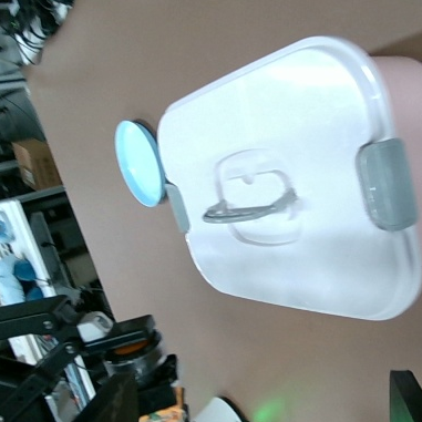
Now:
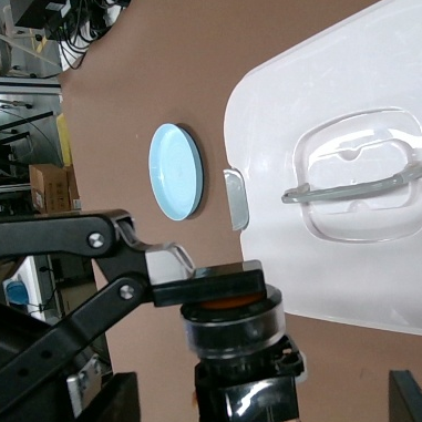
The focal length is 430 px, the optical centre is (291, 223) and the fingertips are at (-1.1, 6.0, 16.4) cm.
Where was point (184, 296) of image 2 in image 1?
[104, 347]
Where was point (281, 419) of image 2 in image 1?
[167, 406]
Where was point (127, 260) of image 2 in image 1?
[68, 331]
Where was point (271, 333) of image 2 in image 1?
[158, 359]
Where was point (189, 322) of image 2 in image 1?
[108, 363]
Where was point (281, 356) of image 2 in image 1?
[168, 370]
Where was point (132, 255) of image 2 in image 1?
[70, 327]
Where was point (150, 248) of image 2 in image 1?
[79, 322]
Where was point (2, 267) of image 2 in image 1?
out of view
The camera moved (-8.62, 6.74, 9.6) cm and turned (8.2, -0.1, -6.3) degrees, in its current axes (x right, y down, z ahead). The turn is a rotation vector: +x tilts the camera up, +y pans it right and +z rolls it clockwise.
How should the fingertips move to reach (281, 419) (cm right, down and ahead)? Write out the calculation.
Same point in image 1: (167, 406)
Lens distortion: small
With the camera's turn undone = (167, 406) rotated by (-8.2, 0.1, 6.3) degrees = (134, 467)
Shift in x = 134 - 281 = -147 px
Pixels from centre = 134 - 291 = -157 px
Depth = (focal length * move right - pixels from centre * move ahead) / shift = (430 * (-8.62) - (-157) * 9.6) / (-147) = (-3706.6 - (-1507.2)) / (-147) = -2199.4 / (-147) = 15.0 cm
Right of the camera = (x - centre x) * depth / focal length = (281 - 291) * 15.0 / 430 = -0.3 cm
Down from the camera = (y - centre y) * depth / focal length = (419 - 223) * 15.0 / 430 = 6.8 cm
Offset = (right, down, depth) - fingertips = (-0.3, 6.8, 15.0) - (-1.1, 6.0, 16.4) = (0.8, 0.8, -1.4) cm
Between the fingers? yes
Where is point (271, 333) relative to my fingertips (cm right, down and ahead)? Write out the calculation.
Same point in image 1: (158, 359)
Lens distortion: small
With the camera's turn undone = (158, 359) rotated by (-8.2, 0.1, 6.3) degrees = (133, 413)
Shift in x = 133 - 271 = -138 px
Pixels from centre = 133 - 291 = -158 px
Depth = (focal length * move right - pixels from centre * move ahead) / shift = (430 * (-8.62) - (-158) * 9.6) / (-138) = (-3706.6 - (-1516.8)) / (-138) = -2189.8 / (-138) = 15.9 cm
Right of the camera = (x - centre x) * depth / focal length = (271 - 291) * 15.9 / 430 = -0.7 cm
Down from the camera = (y - centre y) * depth / focal length = (333 - 223) * 15.9 / 430 = 4.1 cm
Offset = (right, down, depth) - fingertips = (-0.7, 4.1, 15.9) - (-1.1, 6.0, 16.4) = (0.4, -1.9, -0.5) cm
Between the fingers? no
